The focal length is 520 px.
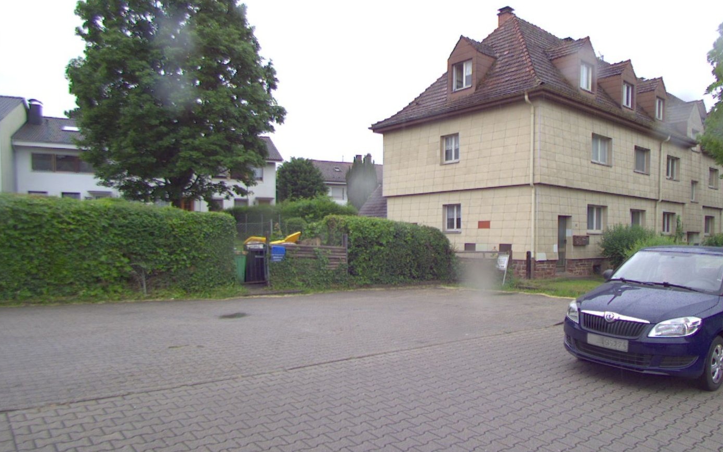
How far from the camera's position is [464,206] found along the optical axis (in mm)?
19613

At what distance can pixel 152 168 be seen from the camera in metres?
32.4

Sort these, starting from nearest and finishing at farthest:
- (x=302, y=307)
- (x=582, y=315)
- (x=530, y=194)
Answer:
1. (x=582, y=315)
2. (x=302, y=307)
3. (x=530, y=194)

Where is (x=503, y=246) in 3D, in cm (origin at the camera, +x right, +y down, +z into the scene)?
(512, 71, 1814)

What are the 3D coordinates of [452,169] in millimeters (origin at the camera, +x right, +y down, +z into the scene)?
(3579, -2108, 19936)

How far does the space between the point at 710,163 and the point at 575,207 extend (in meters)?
14.2

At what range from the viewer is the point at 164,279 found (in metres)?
12.4

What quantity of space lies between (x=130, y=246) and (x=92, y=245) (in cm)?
72

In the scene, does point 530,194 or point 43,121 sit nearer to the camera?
point 530,194

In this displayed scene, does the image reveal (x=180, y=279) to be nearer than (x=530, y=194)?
Yes

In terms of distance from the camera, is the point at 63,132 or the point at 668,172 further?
the point at 63,132

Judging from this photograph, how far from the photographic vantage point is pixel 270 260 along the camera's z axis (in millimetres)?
13872

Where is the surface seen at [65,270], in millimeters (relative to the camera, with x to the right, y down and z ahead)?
(-6031, 896, 11172)

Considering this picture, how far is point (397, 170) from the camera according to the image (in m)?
22.6

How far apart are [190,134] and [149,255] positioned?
16927 mm

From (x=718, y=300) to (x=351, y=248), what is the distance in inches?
457

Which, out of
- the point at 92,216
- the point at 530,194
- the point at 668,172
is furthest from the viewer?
the point at 668,172

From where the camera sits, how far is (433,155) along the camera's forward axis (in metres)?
20.8

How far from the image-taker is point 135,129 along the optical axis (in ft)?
90.6

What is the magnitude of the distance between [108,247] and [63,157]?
33.2 metres

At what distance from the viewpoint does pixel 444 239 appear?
18106mm

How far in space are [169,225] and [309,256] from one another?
376 cm

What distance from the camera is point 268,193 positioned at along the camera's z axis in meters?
45.0
